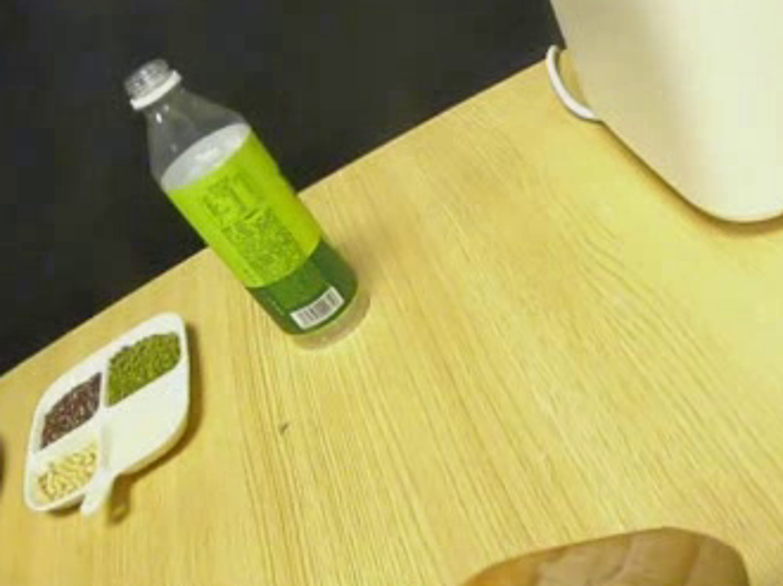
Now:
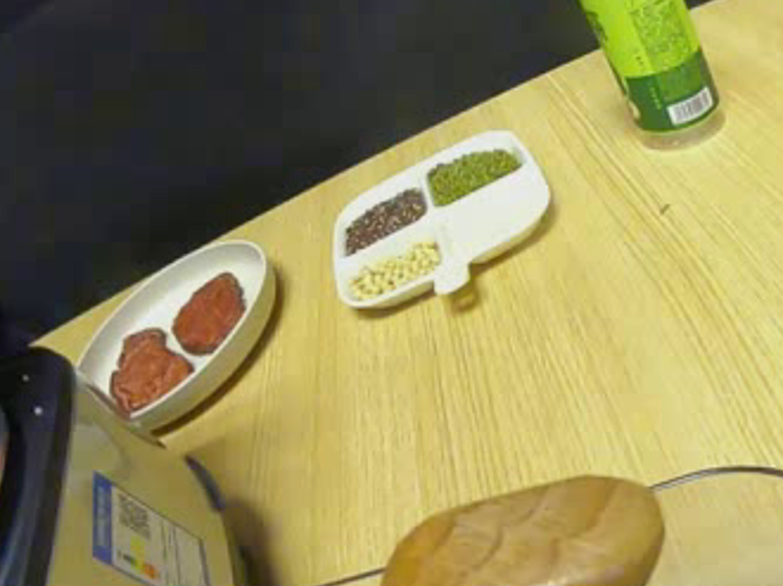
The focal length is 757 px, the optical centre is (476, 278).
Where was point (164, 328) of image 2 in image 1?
out of view
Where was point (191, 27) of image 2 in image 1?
out of view
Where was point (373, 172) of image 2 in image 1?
[74, 348]
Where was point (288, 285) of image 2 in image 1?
[3, 467]
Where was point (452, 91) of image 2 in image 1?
[145, 256]
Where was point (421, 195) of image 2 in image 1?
[100, 385]
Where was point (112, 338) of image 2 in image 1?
out of view
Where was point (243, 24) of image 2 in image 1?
out of view
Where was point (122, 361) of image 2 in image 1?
out of view
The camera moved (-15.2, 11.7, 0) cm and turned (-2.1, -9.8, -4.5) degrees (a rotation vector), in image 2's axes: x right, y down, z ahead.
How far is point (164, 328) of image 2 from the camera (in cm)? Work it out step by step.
Same point in image 1: out of view, so can't triangulate
Depth ≈ 59.6 cm
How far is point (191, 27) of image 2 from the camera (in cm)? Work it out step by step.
Same point in image 1: out of view, so can't triangulate
Depth ≈ 60.4 cm
